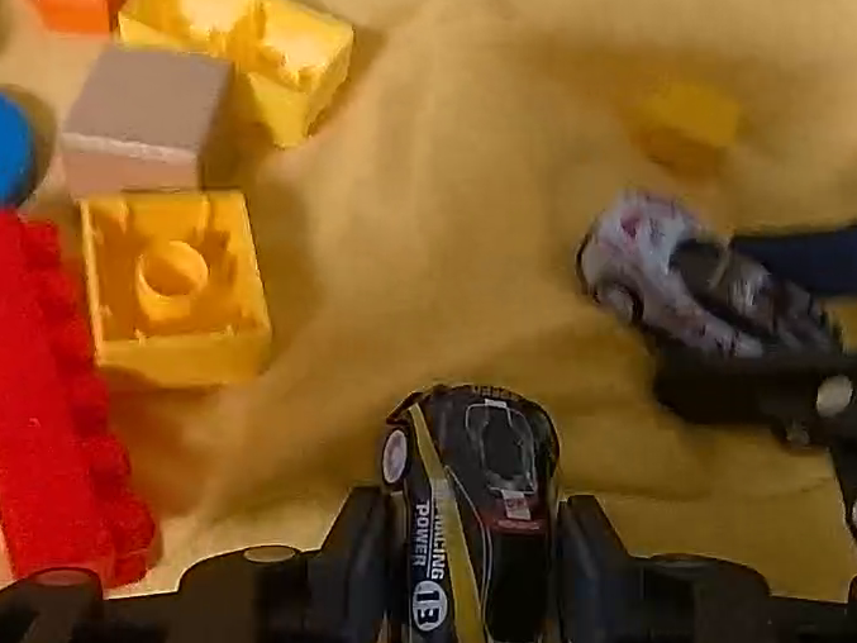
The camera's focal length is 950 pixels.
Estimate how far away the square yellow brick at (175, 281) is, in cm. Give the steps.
True size: about 3.5 cm
Opposite edges: (167, 194), (186, 387)
Size in the image = sqrt((186 - 167)^2 + (387 - 194)^2) = 194 px
Distance = focal length * true size / size in the image = 950 * 3.5 / 194 = 17.1 cm
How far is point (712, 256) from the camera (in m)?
0.191
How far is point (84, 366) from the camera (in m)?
0.146
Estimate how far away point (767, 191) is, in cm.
23.1
